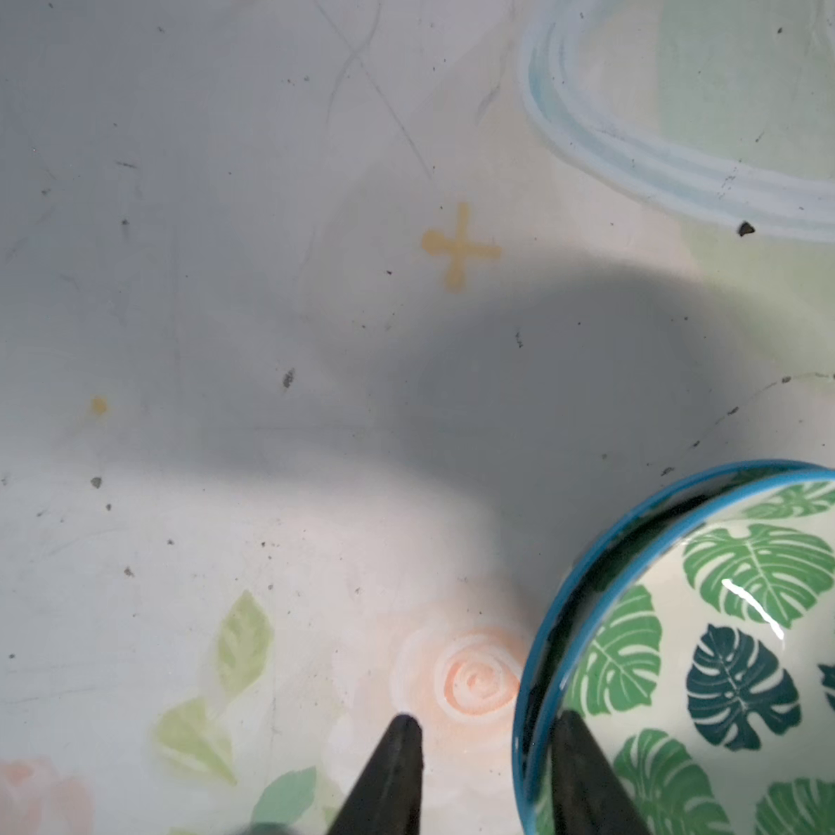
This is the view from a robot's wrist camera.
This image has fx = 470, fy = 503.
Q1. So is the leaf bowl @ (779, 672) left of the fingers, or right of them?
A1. Right.

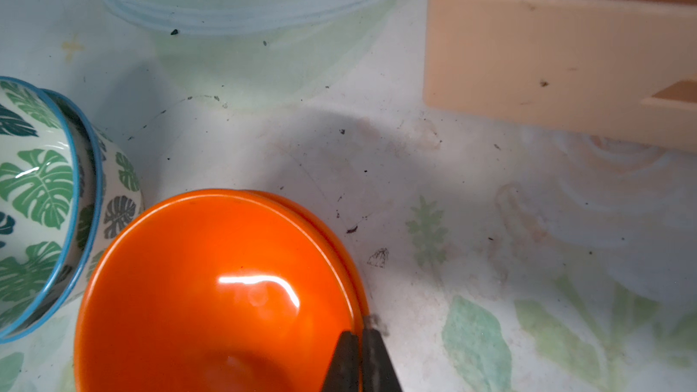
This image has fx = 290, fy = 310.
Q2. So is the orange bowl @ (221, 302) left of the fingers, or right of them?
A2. Left.

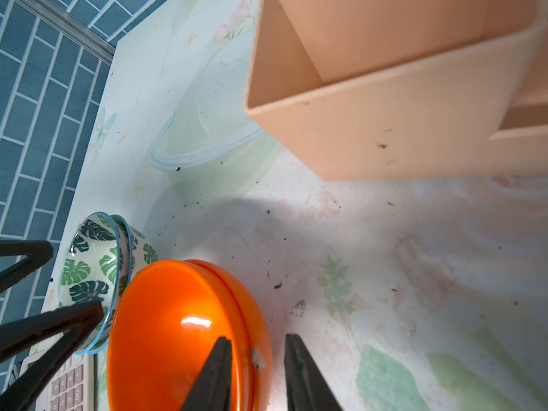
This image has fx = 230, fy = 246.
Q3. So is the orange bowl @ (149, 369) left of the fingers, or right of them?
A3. Left.

